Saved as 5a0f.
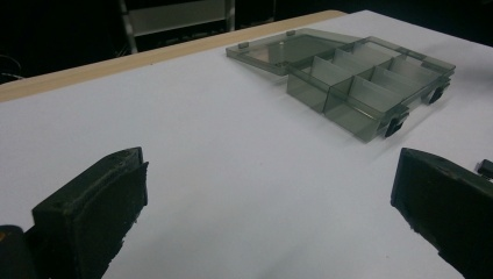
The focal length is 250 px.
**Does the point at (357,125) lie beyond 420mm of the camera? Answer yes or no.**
no

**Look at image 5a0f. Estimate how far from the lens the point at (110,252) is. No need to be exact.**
68mm

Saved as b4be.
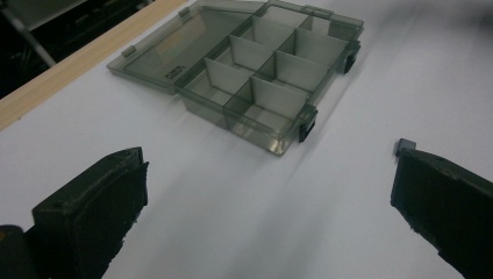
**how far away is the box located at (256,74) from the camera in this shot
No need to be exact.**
263mm

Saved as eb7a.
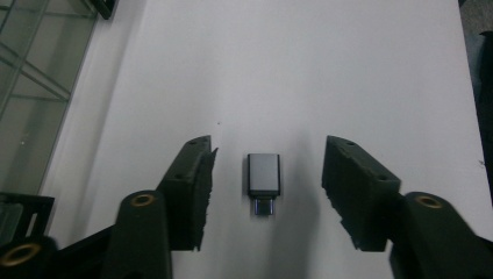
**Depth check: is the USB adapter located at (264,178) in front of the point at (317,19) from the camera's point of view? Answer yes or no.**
yes

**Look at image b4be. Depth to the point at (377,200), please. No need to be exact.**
219mm

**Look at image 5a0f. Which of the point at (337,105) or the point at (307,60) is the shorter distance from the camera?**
the point at (337,105)

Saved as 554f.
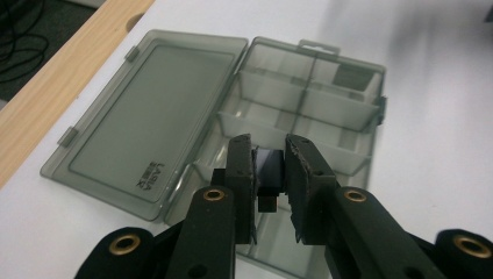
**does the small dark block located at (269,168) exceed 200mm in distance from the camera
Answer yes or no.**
no

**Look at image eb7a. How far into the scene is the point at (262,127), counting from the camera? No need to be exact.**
125mm

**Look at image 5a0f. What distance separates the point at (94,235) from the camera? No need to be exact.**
61mm

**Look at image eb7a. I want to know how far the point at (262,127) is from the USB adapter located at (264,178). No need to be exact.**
27mm

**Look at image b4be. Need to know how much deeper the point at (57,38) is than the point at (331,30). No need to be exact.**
1324mm

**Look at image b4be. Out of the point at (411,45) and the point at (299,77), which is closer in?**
the point at (299,77)

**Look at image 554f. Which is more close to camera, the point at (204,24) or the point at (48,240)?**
the point at (48,240)

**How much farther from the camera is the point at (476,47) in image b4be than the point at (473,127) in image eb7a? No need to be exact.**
190mm

